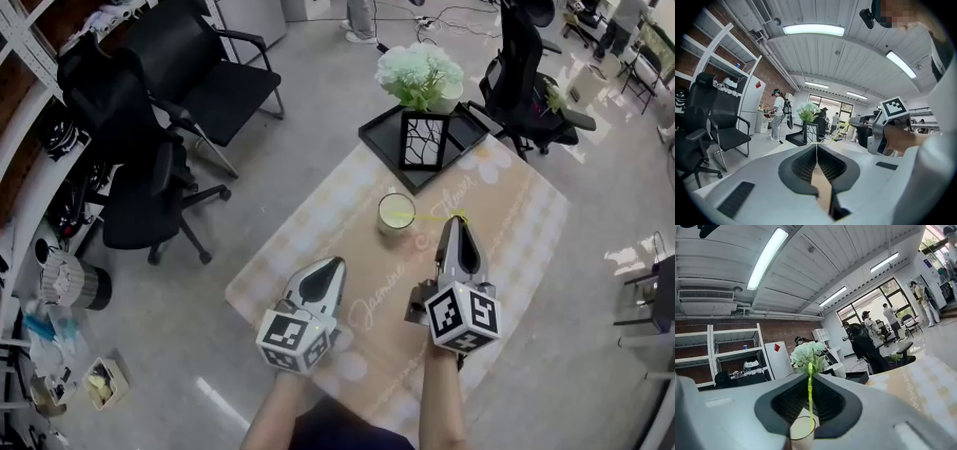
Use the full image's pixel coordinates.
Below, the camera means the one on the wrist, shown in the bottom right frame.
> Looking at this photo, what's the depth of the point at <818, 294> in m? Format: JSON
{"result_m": 2.91}
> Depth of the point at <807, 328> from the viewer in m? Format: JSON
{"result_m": 3.95}
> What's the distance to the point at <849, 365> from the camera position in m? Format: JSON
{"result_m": 2.99}
